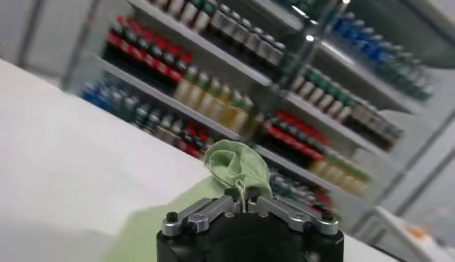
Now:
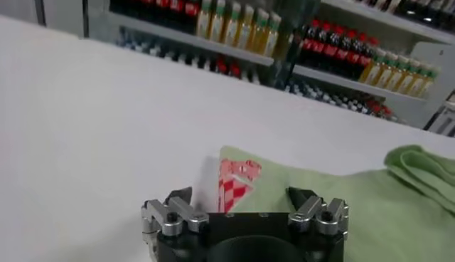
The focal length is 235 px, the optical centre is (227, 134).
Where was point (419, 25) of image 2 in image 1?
[359, 136]
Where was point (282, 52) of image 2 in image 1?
[249, 131]
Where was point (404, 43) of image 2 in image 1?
[347, 147]
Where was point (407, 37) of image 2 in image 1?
[349, 143]
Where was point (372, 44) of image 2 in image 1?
[322, 142]
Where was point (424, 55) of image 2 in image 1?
[361, 160]
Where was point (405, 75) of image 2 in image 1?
[347, 174]
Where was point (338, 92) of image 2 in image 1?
[290, 176]
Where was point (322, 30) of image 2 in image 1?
[283, 122]
